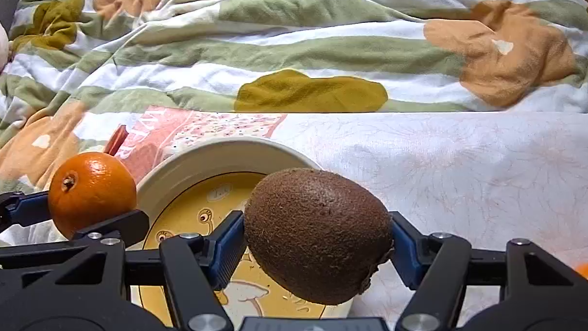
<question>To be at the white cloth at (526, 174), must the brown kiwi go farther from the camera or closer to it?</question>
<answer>farther</answer>
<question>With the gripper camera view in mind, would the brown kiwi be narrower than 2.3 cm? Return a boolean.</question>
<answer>false</answer>
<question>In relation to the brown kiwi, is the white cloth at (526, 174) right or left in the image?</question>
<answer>right</answer>
